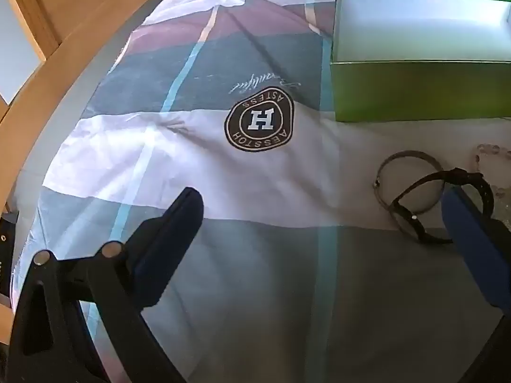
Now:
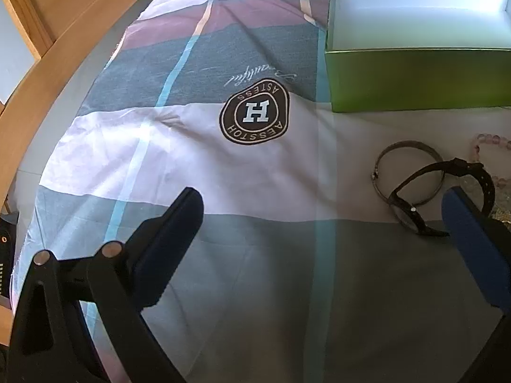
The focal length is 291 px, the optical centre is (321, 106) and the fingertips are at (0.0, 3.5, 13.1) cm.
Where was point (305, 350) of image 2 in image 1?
[306, 353]
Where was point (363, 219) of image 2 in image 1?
[365, 226]
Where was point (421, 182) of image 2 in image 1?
[422, 191]
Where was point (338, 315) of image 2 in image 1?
[339, 319]
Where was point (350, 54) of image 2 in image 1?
[355, 65]
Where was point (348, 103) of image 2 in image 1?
[352, 113]
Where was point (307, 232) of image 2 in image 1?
[310, 238]
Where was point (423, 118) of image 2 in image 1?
[425, 128]
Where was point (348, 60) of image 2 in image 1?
[353, 70]
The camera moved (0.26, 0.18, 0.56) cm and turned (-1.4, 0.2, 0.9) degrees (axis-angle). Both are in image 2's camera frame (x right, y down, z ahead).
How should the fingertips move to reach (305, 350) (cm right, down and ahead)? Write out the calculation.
In image 1: (306, 353)
Lens distortion: too large to triangulate
Depth ≈ 13.8 cm
Right of the camera ≈ -1.0 cm
Down from the camera ≈ 15.8 cm
Offset = (right, down, depth) - fingertips = (-1.0, 15.8, 13.8) - (0.0, 3.5, 13.1) = (-1.0, 12.3, 0.7) cm
Is that point where the fingertips would close? no
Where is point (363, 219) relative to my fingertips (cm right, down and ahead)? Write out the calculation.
In image 1: (365, 226)
Lens distortion: small
Without the rotation = (365, 226) rotated by (1.4, -0.2, -0.9) degrees = (365, 217)
Disparity in x = 365 - 363 = 2 px, too small to triangulate
Depth ≈ 20.2 cm
Right of the camera ≈ 3.1 cm
Down from the camera ≈ 8.3 cm
Offset = (right, down, depth) - fingertips = (3.1, 8.3, 20.2) - (0.0, 3.5, 13.1) = (3.1, 4.8, 7.1) cm
Is that point where the fingertips would close? no
